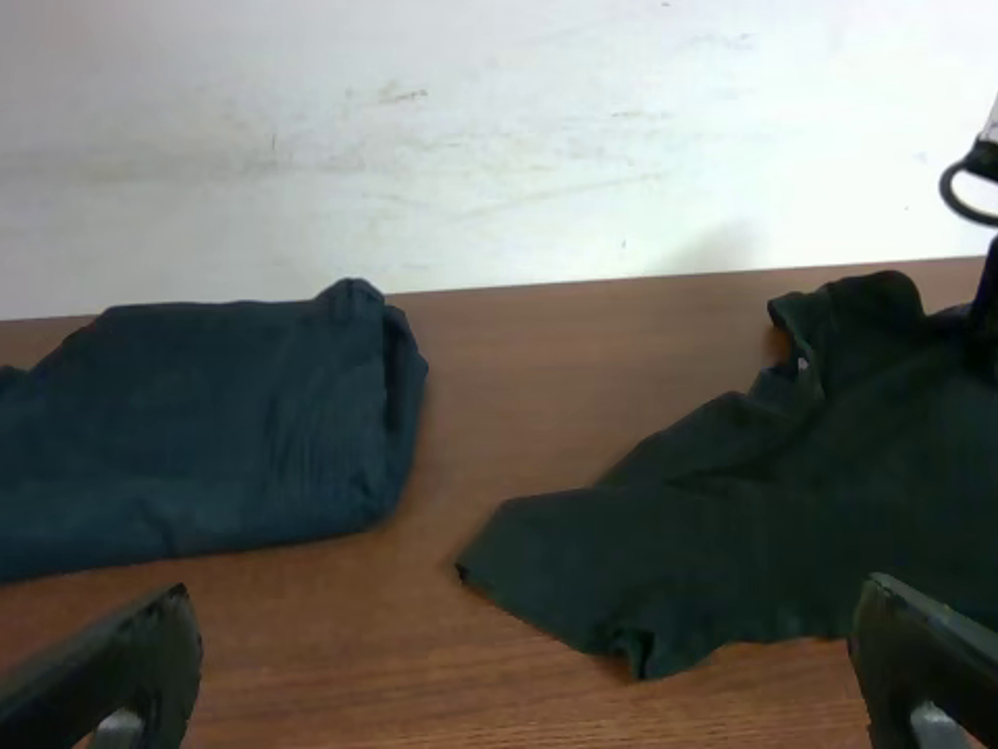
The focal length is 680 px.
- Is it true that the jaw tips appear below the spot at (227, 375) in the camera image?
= yes
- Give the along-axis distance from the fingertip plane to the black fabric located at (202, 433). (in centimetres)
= 24.6
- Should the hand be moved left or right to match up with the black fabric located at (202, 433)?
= left
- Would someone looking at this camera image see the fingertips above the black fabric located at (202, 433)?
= no
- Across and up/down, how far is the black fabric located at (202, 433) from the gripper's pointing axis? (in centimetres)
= left by 18.0, down by 11.9
